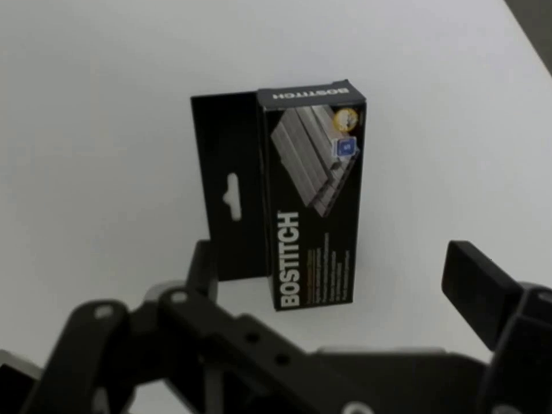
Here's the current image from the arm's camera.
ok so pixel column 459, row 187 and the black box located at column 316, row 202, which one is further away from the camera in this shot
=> pixel column 459, row 187
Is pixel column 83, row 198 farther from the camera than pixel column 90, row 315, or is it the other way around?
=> pixel column 83, row 198
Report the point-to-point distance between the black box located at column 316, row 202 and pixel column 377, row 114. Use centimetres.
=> ~5.4 centimeters
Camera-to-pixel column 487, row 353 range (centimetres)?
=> ~29.9 centimeters
